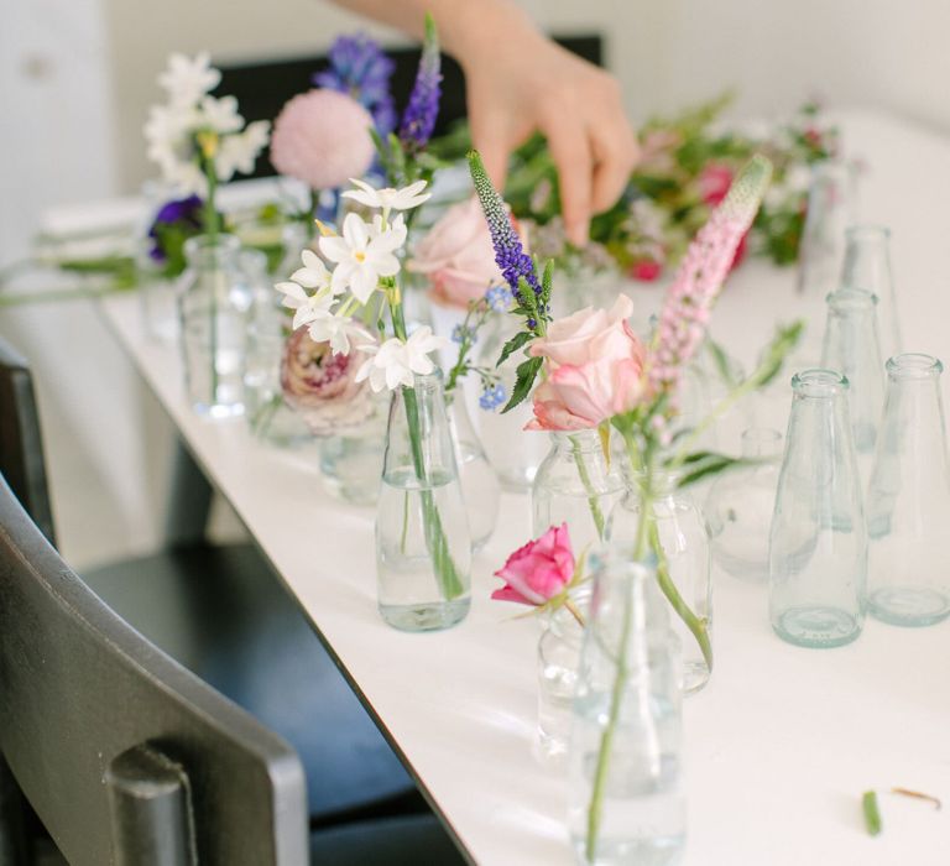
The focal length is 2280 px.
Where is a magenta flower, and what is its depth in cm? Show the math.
Location: (704, 275)
Opposite edges: (652, 389), (758, 156)
Span in the image = √((758 − 652)² + (389 − 156)²) = 256 px
Real span ≈ 11.3 cm
Depth = focal length × real span / span in the image = 2280 × 11.3 / 256 = 100.6 cm
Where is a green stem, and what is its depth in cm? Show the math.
Location: (615, 699)
Opposite edges: (589, 859), (648, 484)
Span in the image = √((648 − 589)² + (859 − 484)²) = 380 px
Real span ≈ 17.4 cm
Depth = focal length × real span / span in the image = 2280 × 17.4 / 380 = 104.4 cm
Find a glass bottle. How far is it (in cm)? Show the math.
Location: (818, 521)
Opposite edges: (818, 645), (820, 370)
Span in the image = √((820 − 818)² + (645 − 370)²) = 275 px
Real span ≈ 15.2 cm
Depth = focal length × real span / span in the image = 2280 × 15.2 / 275 = 126.0 cm
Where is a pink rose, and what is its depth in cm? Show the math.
Location: (588, 369)
Opposite edges: (552, 429), (630, 300)
Span in the image = √((630 − 552)² + (429 − 300)²) = 151 px
Real span ≈ 7.4 cm
Depth = focal length × real span / span in the image = 2280 × 7.4 / 151 = 111.7 cm
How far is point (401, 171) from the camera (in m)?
1.47
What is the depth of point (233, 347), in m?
1.67
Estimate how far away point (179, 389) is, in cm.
171.0
